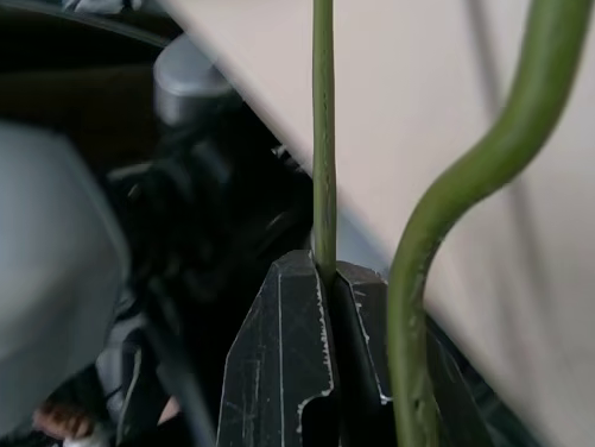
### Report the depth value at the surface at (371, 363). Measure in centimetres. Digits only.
6.0

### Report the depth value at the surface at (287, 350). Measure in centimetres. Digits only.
6.2

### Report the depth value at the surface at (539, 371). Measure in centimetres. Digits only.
12.1

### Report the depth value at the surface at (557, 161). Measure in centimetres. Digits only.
10.8

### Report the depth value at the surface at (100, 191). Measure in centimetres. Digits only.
27.6

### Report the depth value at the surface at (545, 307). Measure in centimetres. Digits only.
11.7

